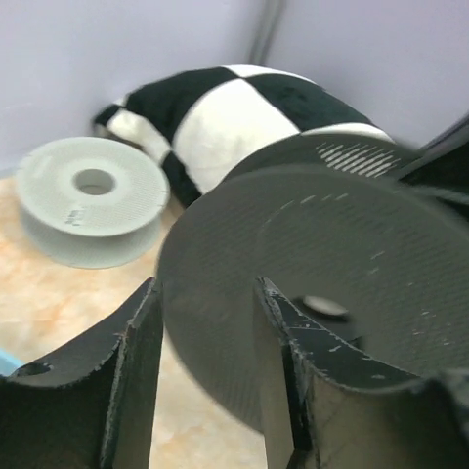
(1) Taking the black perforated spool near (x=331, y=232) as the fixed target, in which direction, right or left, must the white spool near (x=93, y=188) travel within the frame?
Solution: Right.
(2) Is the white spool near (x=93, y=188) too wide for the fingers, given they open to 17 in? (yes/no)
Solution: No.
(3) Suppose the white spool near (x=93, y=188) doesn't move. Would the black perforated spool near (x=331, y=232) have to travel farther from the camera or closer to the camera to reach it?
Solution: Farther.
